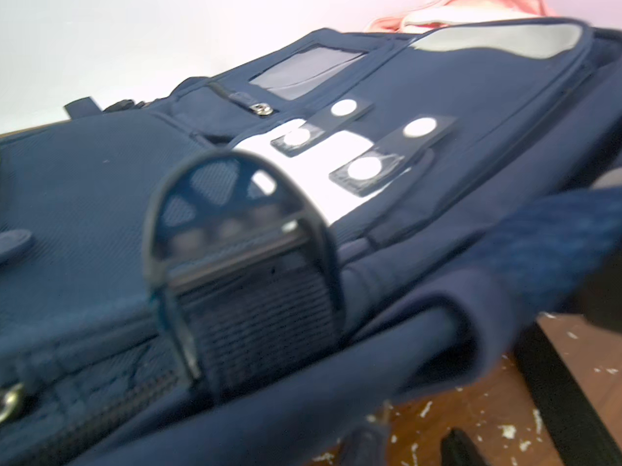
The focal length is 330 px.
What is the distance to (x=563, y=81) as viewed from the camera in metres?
0.115

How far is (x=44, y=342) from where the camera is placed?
0.286ft

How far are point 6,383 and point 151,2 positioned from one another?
0.448 meters

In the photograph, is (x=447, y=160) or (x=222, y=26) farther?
(x=222, y=26)

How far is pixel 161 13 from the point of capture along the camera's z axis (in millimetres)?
414

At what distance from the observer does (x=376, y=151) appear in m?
0.130

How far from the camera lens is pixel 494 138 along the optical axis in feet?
0.358

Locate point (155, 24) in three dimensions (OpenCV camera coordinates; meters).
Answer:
(-0.186, -0.238, 0.417)

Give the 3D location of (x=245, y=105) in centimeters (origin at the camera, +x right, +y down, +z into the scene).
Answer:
(-4.5, -8.4, 23.6)

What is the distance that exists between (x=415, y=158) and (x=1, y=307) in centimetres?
14.4

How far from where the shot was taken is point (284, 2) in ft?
1.516

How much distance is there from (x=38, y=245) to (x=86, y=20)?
0.371 meters

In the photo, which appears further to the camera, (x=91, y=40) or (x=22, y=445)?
(x=91, y=40)

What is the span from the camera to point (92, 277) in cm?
11.8

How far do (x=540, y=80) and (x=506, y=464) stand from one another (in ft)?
0.538

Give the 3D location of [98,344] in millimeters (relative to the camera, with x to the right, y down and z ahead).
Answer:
(-52, 26, 87)

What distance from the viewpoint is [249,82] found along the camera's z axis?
27.3cm

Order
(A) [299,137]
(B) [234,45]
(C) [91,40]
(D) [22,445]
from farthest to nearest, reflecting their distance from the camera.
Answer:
(B) [234,45]
(C) [91,40]
(A) [299,137]
(D) [22,445]

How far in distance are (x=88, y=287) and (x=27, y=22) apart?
410mm

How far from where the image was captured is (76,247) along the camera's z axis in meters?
0.133

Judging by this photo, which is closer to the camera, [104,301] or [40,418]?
[40,418]

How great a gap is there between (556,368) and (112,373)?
0.699 feet

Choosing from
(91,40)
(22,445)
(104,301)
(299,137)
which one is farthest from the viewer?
(91,40)
